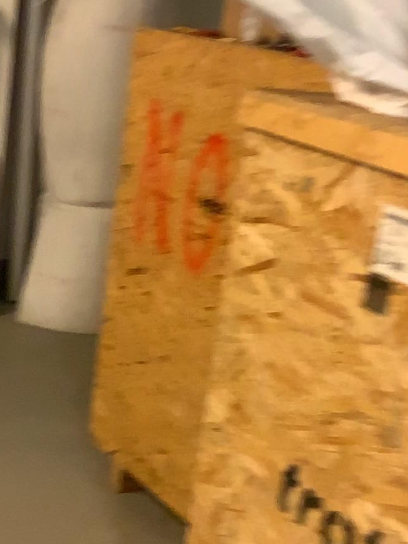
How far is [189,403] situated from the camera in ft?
8.93

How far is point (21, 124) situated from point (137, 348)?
2072mm

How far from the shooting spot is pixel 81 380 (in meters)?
3.94

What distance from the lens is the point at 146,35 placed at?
2828mm

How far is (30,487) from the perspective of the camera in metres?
3.08

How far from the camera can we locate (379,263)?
148 cm

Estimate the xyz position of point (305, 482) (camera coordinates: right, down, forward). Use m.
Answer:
(0.17, 0.35, 1.65)

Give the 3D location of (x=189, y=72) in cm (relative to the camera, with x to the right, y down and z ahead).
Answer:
(-4, -53, 265)

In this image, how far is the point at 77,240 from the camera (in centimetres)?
437

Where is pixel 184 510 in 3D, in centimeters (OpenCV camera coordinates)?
(-6, 67, 277)

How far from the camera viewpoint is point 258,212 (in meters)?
1.73

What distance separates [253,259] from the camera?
1748 millimetres

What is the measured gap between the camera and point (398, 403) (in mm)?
1458
